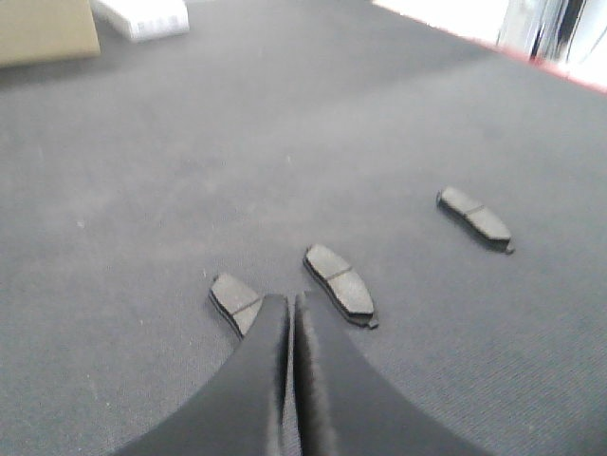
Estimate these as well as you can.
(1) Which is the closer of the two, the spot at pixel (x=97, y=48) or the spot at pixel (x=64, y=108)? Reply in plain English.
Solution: The spot at pixel (x=64, y=108) is nearer the lens.
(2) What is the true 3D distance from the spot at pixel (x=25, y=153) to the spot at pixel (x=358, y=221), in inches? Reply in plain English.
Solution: Approximately 18.5 inches.
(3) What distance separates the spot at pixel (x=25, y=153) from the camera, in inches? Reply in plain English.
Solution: It's 25.8 inches away.
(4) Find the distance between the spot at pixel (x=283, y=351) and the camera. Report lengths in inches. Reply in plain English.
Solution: I'd estimate 3.8 inches.
